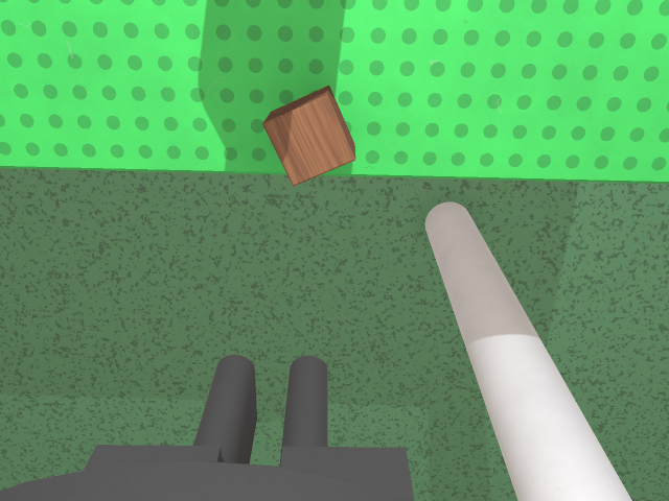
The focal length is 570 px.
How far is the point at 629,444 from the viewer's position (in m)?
1.342

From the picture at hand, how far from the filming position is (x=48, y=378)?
129.8 centimetres

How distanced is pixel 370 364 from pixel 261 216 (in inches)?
16.39

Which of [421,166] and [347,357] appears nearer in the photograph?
[421,166]

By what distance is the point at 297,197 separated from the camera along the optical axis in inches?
43.66

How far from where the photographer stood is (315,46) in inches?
11.96

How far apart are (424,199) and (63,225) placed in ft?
2.377

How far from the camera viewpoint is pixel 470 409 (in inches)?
51.57

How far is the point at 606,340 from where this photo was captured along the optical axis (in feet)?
4.027

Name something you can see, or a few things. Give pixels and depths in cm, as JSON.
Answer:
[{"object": "cube", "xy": [310, 136], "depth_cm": 28.7}]

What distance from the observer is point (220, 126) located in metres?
0.322

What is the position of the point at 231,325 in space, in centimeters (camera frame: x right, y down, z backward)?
(-22.3, 16.2, -123.0)

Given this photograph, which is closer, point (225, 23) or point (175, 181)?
point (225, 23)

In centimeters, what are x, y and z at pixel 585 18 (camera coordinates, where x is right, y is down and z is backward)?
(13.1, -12.1, -29.6)

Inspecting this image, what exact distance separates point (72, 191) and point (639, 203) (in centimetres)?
110.3

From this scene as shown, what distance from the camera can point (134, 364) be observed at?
1278 mm

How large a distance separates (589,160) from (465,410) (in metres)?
1.084

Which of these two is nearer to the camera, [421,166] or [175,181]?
[421,166]
